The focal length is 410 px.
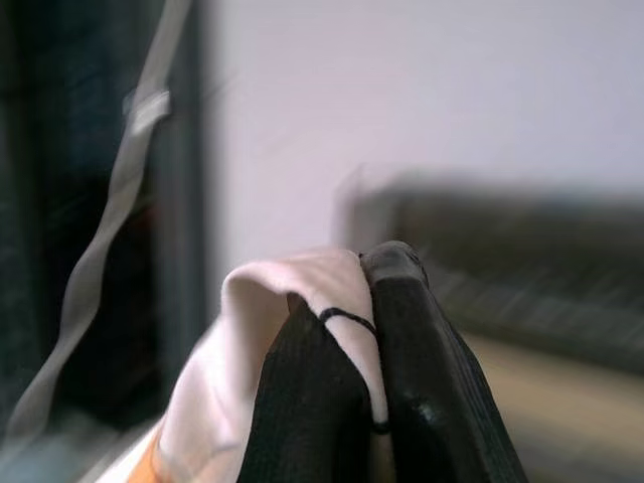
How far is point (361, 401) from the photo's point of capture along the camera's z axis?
5.7cm

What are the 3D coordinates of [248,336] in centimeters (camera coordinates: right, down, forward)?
(-1.4, 1.9, 7.8)

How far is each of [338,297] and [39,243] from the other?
1220 mm

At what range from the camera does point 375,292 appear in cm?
7.0

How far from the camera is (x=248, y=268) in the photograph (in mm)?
75

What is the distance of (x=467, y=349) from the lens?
64 millimetres

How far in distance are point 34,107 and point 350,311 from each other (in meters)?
1.182

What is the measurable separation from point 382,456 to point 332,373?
0.014 m

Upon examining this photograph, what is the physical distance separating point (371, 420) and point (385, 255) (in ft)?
0.112

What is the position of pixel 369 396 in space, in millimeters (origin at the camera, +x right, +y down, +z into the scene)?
(7, 23, 57)

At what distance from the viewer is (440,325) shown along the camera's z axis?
0.063m

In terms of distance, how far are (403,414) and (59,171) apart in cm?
113.4

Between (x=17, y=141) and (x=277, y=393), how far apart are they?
1189 mm

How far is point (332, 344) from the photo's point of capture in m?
0.061

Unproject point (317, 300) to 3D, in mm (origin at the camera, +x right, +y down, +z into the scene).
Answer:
(-1, 10, 66)

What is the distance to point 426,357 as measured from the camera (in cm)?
5.8

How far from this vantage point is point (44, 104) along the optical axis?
0.959 metres

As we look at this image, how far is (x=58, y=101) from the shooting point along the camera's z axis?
0.945 metres
